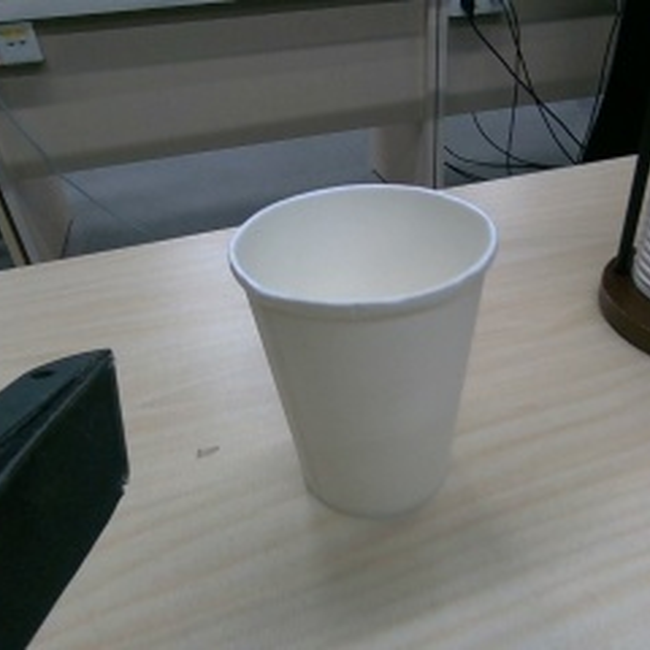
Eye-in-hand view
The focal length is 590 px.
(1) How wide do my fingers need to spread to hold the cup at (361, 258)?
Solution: Around 0.059 m.
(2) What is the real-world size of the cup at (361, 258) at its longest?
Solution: Around 0.103 m.
